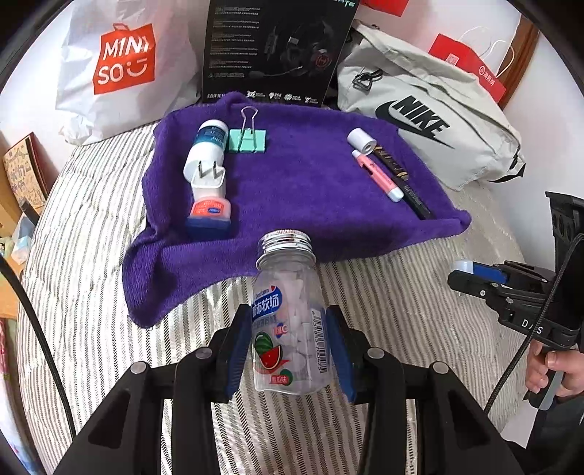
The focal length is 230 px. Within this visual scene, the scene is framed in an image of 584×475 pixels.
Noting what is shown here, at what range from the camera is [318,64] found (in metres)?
0.26

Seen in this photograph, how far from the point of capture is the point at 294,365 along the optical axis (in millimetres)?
83

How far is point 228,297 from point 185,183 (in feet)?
0.40

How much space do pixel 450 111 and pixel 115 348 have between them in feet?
1.68

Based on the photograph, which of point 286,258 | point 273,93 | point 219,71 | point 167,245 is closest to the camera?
point 286,258

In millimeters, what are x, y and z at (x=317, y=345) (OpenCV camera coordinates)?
(12, 39, 89)

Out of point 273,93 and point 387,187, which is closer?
point 387,187

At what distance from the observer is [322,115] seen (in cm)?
27.2

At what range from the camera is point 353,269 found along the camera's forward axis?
197 millimetres

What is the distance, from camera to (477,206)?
1.086 ft

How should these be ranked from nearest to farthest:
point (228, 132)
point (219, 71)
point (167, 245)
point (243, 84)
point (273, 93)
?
point (167, 245) → point (228, 132) → point (219, 71) → point (243, 84) → point (273, 93)

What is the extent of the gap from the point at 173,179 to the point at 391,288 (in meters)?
0.23

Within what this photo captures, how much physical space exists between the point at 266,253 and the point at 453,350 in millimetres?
220

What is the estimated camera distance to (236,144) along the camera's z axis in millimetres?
230

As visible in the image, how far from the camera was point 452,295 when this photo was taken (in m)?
0.21

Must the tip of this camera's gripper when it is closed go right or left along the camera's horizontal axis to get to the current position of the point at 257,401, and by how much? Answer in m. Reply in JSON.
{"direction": "left", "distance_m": 0.021}

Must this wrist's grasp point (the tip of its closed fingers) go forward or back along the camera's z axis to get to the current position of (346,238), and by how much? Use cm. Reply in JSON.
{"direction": "forward", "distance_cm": 3.7}

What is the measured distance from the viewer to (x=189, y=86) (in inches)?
9.78

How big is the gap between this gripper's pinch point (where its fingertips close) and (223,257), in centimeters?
5.6

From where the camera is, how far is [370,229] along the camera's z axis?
0.570 feet

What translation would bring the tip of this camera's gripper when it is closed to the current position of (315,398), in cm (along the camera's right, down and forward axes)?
(1.9, 7.0, 0.7)

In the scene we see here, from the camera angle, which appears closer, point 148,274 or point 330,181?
point 148,274

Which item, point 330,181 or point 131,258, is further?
point 330,181

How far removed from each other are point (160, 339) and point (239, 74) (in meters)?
0.36

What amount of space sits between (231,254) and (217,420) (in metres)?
0.12

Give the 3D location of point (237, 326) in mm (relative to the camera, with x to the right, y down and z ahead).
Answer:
(-23, 32, 92)

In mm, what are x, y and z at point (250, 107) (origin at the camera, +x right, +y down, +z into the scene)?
(-44, -167, 214)
